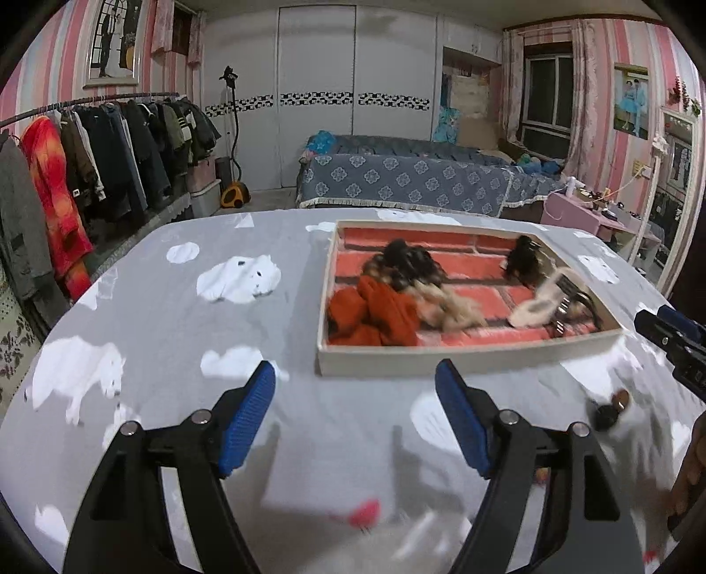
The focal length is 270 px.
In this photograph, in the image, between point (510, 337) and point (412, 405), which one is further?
point (510, 337)

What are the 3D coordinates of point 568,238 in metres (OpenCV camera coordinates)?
(0.470, -0.112, 0.450)

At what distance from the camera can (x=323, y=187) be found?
54.39 inches

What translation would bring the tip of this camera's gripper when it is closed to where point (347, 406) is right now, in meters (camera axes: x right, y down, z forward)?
(-0.004, 0.049, 0.051)

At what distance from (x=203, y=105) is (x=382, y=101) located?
225.1 cm

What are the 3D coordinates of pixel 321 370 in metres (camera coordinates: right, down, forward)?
(-0.024, 0.060, 0.197)

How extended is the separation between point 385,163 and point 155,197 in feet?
4.803

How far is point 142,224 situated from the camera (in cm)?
137.2

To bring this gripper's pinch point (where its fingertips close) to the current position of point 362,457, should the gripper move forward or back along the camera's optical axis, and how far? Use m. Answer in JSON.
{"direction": "forward", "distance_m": 0.019}

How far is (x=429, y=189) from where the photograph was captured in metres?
1.448

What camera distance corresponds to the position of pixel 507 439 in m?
0.060

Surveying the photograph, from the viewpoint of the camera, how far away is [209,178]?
2.438 metres

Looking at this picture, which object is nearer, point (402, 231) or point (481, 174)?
point (402, 231)

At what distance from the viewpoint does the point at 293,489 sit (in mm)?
129

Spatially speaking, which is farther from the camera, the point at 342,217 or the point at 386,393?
the point at 342,217

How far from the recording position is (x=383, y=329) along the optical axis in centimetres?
19.4

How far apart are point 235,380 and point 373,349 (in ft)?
0.366

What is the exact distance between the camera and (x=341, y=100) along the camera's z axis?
2681 millimetres

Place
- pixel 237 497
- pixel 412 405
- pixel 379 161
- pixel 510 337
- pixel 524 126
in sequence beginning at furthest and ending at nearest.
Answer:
1. pixel 524 126
2. pixel 379 161
3. pixel 510 337
4. pixel 412 405
5. pixel 237 497

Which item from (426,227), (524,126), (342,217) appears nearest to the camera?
(426,227)

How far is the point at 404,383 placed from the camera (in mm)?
198

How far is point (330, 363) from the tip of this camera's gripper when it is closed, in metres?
0.066

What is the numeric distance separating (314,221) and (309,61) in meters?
3.226

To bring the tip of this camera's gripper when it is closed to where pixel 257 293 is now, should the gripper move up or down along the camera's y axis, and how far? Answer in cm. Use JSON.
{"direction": "up", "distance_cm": 3.1}

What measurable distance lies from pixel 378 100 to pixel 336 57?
30.68 inches

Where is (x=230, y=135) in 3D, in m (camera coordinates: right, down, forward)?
(-1.506, -1.883, 2.683)

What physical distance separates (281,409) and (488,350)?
6.23 inches
